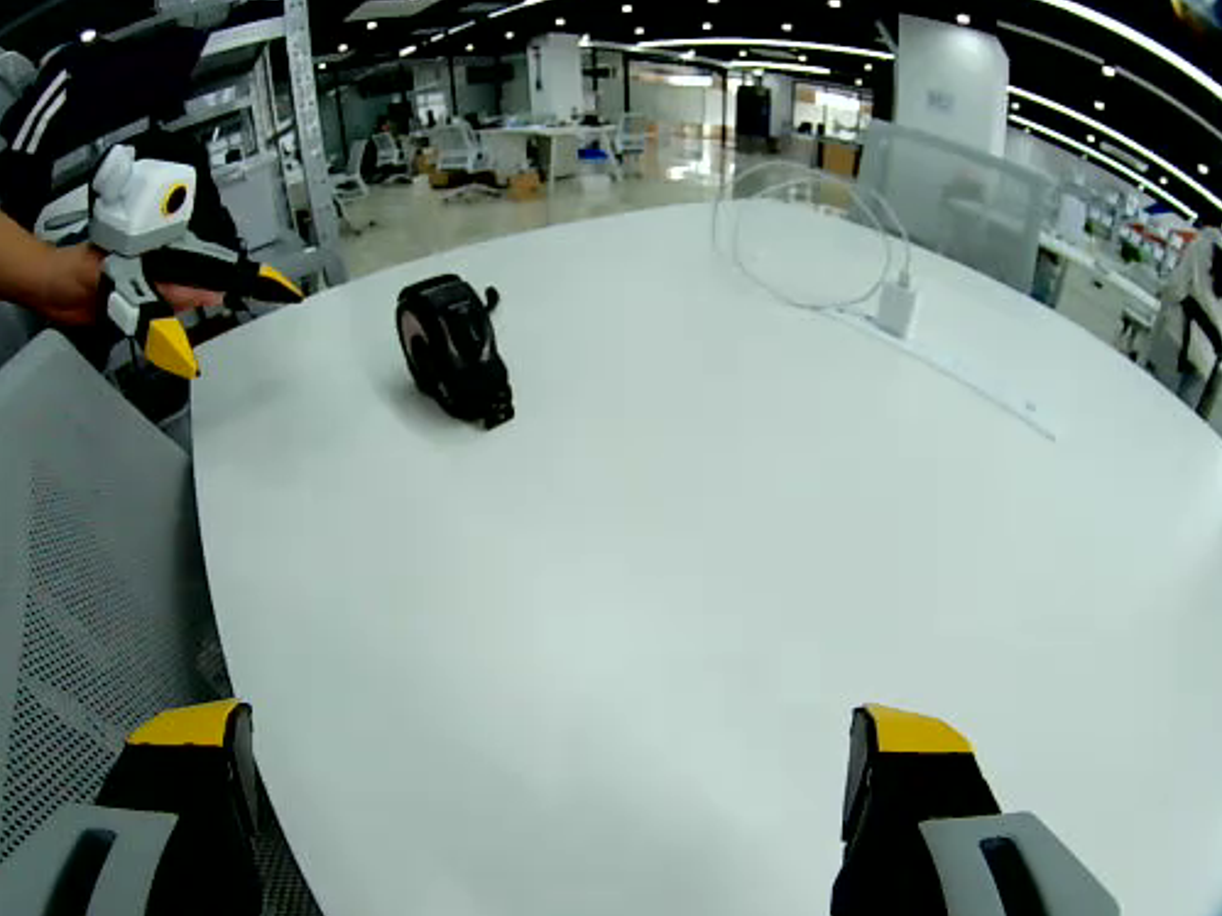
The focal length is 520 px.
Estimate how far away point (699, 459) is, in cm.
29.8
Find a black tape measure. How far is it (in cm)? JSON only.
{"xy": [439, 314], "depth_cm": 31.0}
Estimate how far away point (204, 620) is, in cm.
25.6
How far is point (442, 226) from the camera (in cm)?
337.8
